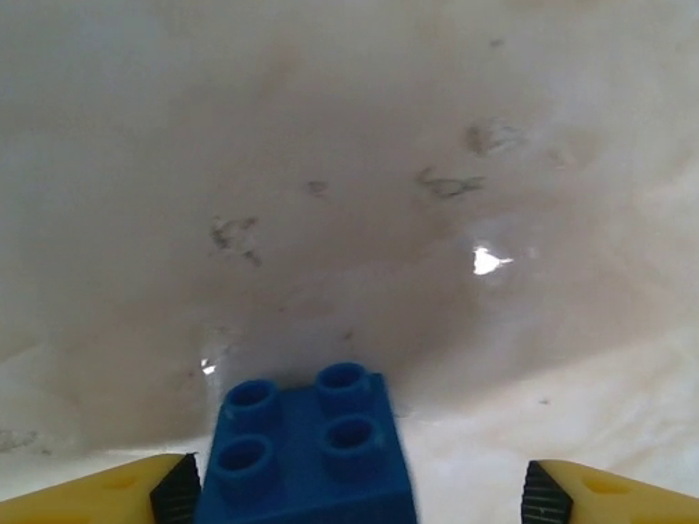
Operator: Compute the depth of the blue brick @ (308,495) in camera coordinates. I need it in millimetres. A rough figure will do.
Robot: Around 72 mm.
Operator: depth of the spot at (495,440)
I need it in millimetres. A rough figure will do.
Robot: Around 116 mm.
Operator: What's the z-distance of the spot at (571,182) from the camera (millimetres)? A rough figure will do.
Robot: Around 99 mm.
Operator: How far from the camera would you say the table @ (477,157) is (millimetres)? A rough figure will do.
Robot: Around 94 mm.
